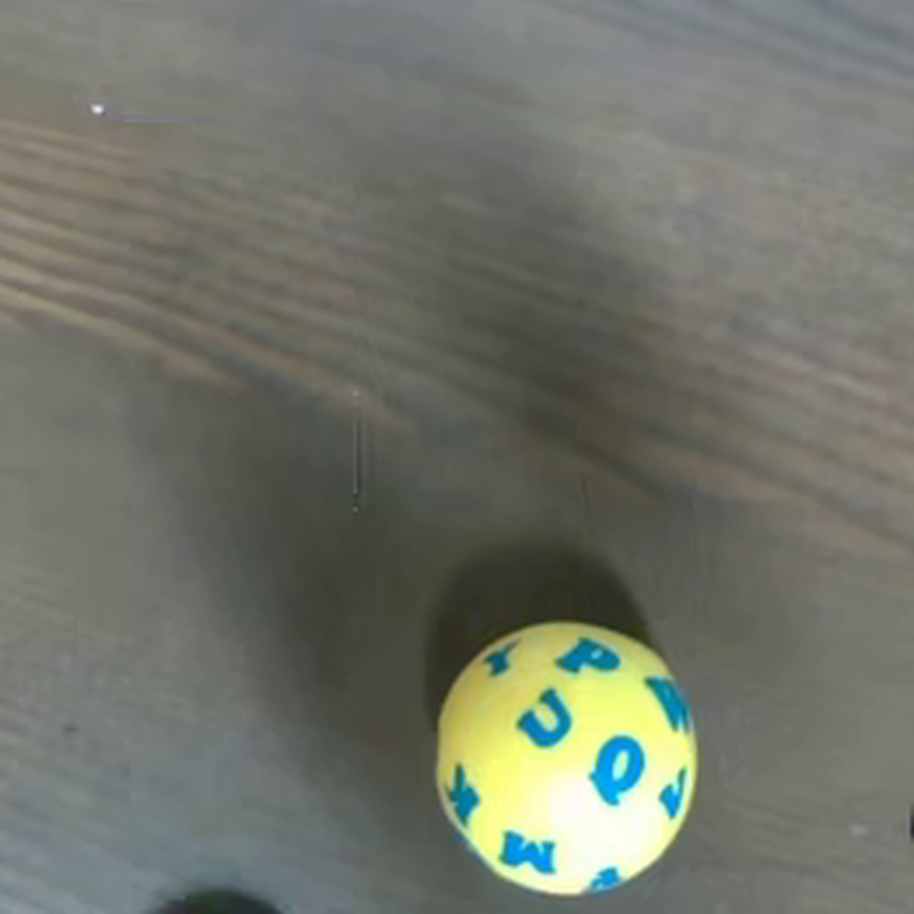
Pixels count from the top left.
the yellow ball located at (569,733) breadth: 6.1 cm
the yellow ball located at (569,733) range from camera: 26.3 cm
